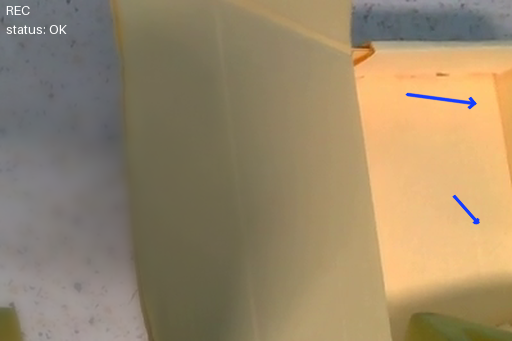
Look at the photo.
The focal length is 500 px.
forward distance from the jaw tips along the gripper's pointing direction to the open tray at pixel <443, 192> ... 159 mm
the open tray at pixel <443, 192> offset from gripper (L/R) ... 121 mm right
